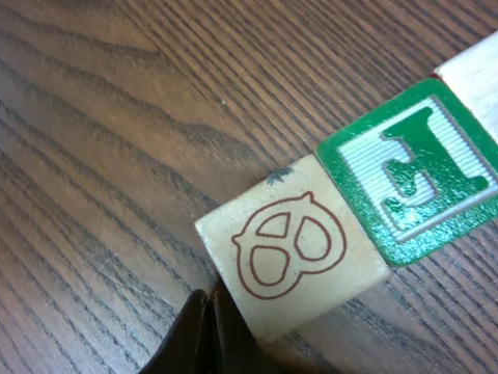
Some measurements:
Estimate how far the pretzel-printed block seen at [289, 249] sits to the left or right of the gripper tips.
Should be 1.7 cm right.
